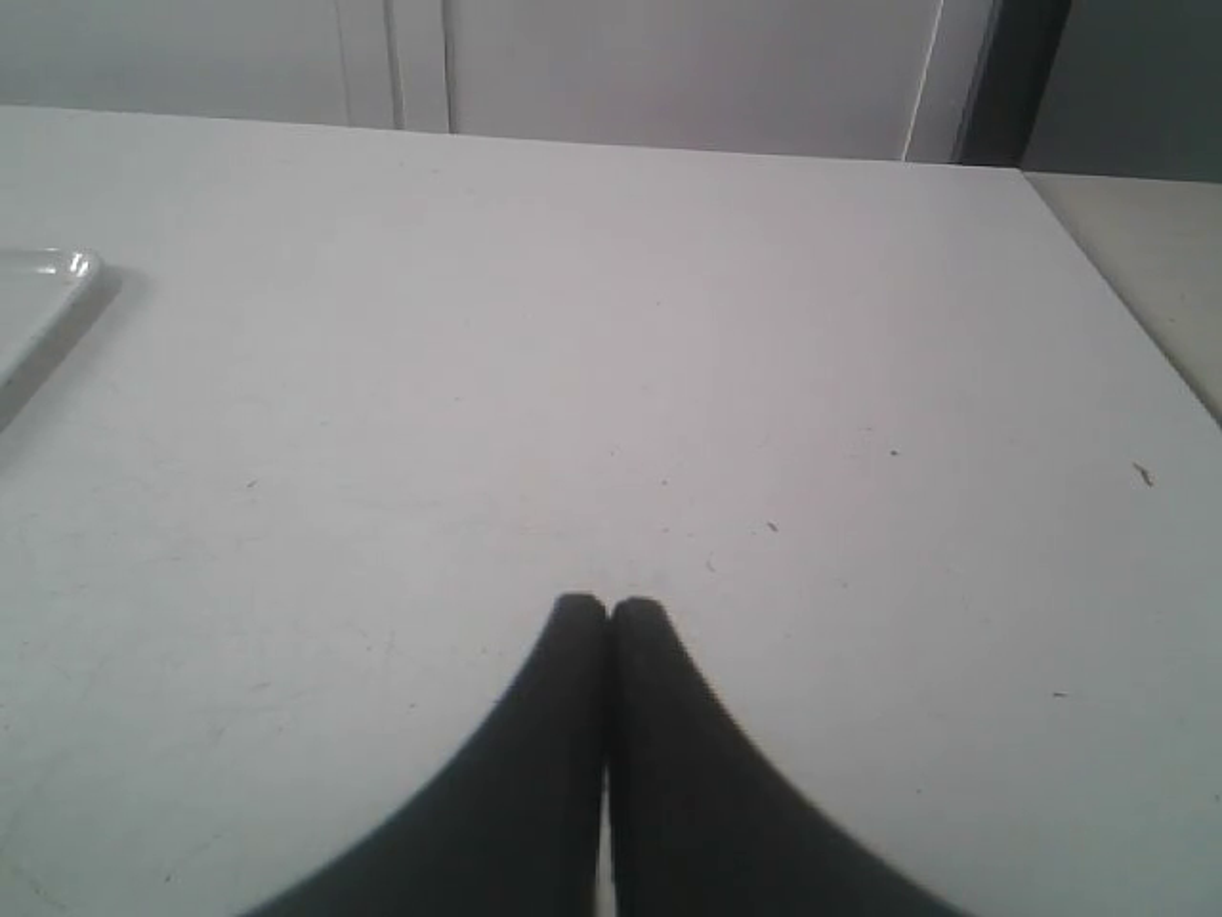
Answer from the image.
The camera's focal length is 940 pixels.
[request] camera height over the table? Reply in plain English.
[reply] The camera is 0.257m above the table.
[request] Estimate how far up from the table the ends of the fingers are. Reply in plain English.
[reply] The fingertips are 0.160m off the table.
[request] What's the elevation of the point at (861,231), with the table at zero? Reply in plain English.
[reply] The point at (861,231) is 0.000m above the table.
